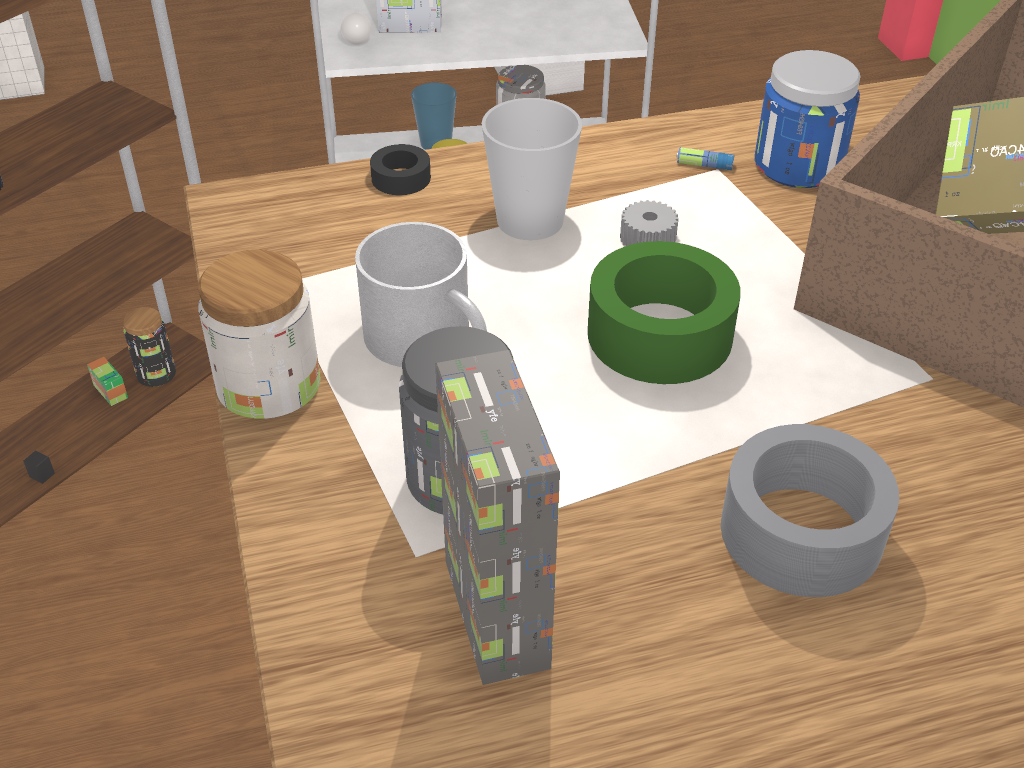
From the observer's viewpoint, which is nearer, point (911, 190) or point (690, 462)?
point (690, 462)

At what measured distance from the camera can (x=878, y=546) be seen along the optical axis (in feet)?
2.479

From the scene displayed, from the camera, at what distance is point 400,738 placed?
2.281 ft

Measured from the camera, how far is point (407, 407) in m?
0.761

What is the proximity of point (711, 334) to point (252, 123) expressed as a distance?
7.425ft

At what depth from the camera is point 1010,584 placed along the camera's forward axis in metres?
0.776

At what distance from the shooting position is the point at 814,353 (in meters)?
0.934

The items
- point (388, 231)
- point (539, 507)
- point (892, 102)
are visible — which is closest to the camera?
point (539, 507)

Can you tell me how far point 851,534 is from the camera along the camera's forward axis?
0.743 metres

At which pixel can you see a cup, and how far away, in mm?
[531,172], 980 mm

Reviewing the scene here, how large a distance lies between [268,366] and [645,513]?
274mm

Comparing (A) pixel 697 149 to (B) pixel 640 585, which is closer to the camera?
(B) pixel 640 585

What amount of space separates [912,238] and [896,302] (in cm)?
5.8

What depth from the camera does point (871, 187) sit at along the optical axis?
96.6 cm

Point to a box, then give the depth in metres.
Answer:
[498,513], 0.619 metres

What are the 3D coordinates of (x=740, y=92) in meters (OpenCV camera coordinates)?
(0.566, -0.722, 3.048)

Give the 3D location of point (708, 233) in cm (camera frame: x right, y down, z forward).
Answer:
(16.7, -12.8, 104.5)

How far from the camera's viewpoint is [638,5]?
338.8 centimetres

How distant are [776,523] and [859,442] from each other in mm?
94
